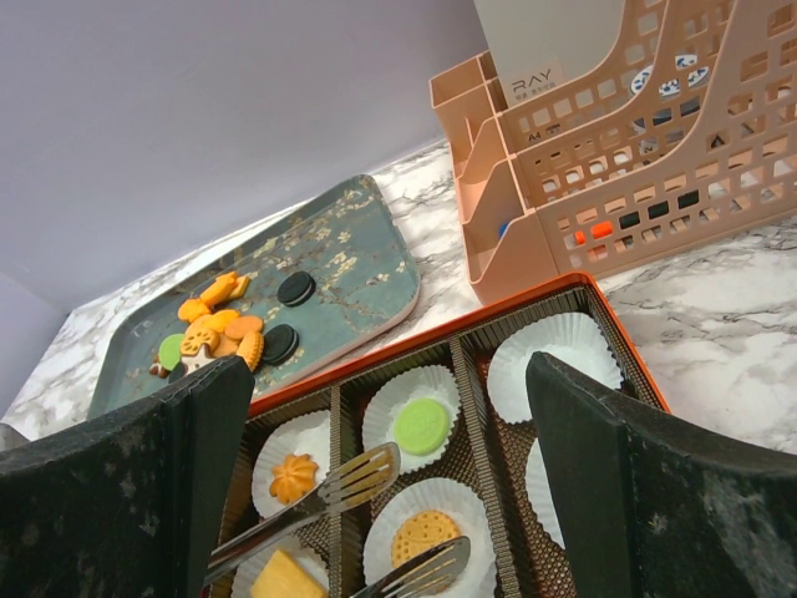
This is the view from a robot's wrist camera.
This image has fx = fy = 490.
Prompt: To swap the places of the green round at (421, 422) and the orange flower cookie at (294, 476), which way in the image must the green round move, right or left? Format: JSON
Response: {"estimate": "left"}

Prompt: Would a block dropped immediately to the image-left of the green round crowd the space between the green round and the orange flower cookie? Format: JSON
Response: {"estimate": "yes"}

